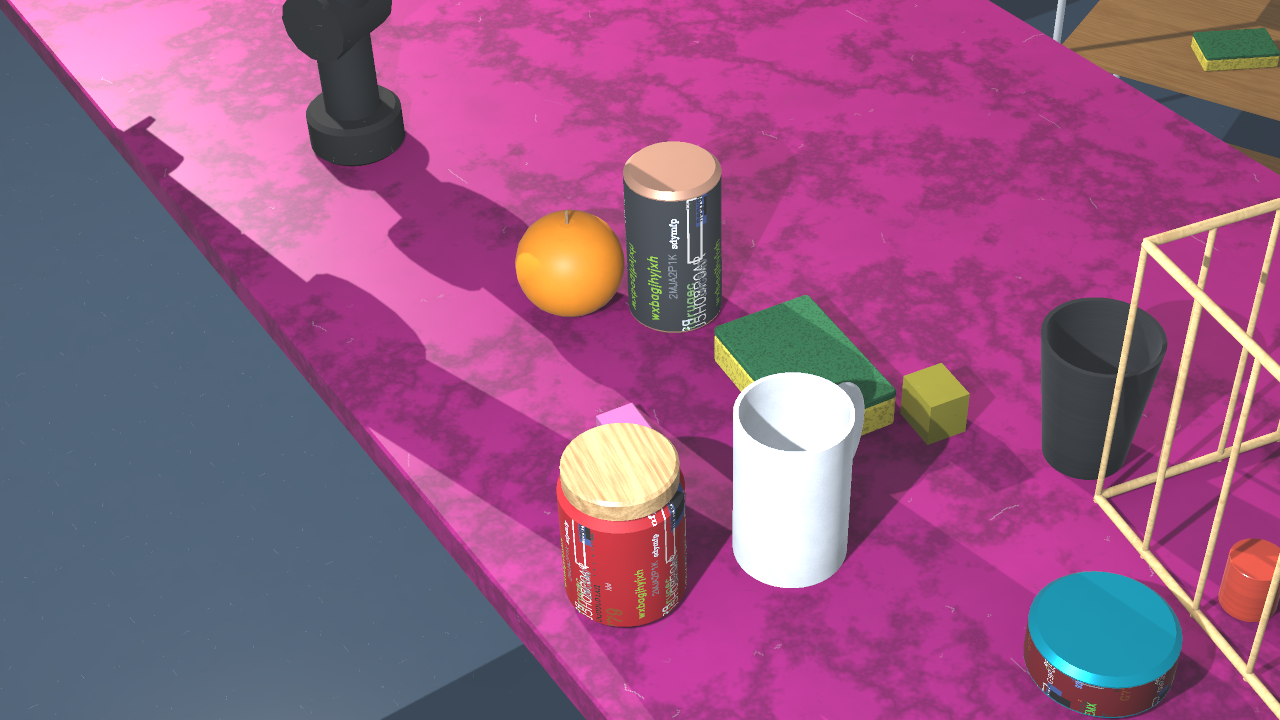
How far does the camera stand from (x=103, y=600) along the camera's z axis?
233.0 centimetres

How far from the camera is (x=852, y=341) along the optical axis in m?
1.272

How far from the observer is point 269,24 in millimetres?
1616

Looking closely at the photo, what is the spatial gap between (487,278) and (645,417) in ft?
0.625

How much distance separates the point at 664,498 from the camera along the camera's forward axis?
102.7 centimetres

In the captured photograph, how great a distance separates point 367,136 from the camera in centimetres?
142.9

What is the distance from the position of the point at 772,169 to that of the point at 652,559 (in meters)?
0.474

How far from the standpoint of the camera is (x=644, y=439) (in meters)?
1.053

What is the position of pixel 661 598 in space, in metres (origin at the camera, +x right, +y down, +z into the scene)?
(0.013, 0.139, 1.072)

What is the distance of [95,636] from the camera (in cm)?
228.6

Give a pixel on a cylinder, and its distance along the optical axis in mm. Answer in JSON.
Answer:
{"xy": [1249, 579], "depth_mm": 1052}

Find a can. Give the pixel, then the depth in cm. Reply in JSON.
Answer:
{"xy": [1102, 644], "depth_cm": 102.0}

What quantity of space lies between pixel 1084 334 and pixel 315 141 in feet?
2.057

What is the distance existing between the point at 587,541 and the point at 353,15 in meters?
0.523

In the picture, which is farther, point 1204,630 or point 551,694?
point 551,694

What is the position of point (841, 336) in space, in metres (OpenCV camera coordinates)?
(0.135, -0.016, 1.231)

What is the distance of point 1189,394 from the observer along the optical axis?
122.1 centimetres

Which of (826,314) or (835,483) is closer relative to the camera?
(835,483)

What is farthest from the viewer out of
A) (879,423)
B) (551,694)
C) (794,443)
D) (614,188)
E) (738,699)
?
(551,694)
